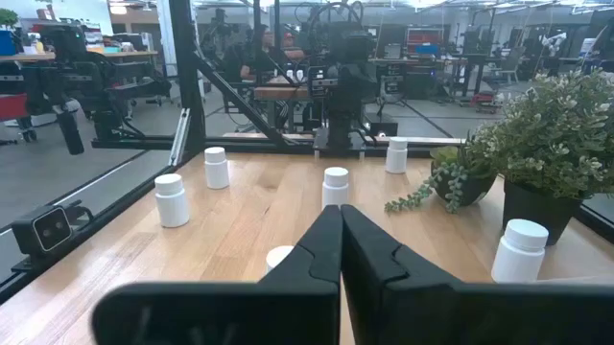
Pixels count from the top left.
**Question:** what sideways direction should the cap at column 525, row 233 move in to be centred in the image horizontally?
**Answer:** Left.

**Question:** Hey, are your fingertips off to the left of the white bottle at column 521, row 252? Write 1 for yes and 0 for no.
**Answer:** 1

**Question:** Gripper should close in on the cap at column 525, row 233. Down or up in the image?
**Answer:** Down.

